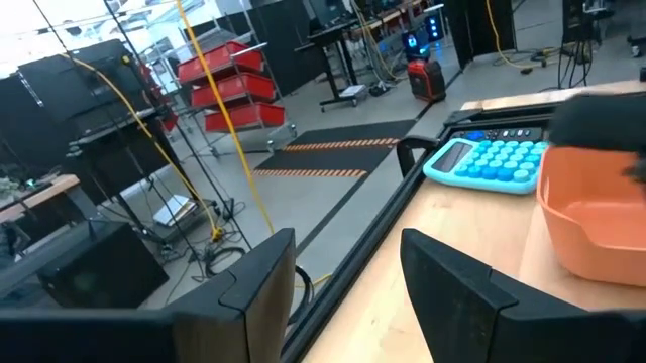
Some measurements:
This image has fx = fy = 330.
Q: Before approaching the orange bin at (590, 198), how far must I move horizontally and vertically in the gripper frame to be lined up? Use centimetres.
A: right: 27.7 cm, then down: 7.8 cm
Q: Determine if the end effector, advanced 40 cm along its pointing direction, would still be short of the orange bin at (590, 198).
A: no
